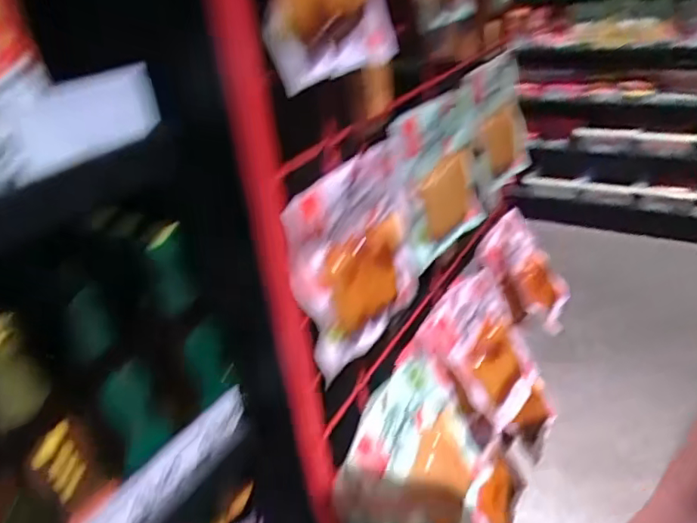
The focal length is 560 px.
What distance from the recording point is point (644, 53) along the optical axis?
2.313 metres

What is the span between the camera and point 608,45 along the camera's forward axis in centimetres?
226.6

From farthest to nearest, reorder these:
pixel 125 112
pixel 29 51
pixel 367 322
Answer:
1. pixel 367 322
2. pixel 125 112
3. pixel 29 51

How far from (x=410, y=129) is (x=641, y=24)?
224.0 cm

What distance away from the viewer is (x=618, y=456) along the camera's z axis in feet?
5.262

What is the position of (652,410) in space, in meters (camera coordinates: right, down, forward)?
(0.930, 0.455, 1.710)

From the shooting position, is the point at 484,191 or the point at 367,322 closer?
the point at 367,322

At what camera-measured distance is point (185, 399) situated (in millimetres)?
463

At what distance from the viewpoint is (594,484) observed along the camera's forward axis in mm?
1523

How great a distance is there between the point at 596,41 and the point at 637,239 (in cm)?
96.3

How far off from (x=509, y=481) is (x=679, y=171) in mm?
2263

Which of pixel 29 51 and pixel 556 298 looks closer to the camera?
pixel 29 51

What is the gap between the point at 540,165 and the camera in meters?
2.588

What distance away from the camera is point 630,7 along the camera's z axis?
2.190 m

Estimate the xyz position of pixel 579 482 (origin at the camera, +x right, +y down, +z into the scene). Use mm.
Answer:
(630, 603, 1523)

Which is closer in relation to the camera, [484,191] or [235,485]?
[235,485]

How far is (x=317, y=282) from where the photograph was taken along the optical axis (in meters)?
0.385

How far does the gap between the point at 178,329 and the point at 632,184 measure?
267.5cm

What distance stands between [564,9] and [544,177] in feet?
2.513

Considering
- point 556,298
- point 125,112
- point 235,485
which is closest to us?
point 125,112

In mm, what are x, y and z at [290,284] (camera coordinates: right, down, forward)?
(-38, 15, 364)

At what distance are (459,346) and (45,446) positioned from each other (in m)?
0.381

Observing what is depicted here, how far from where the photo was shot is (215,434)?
1.590 ft
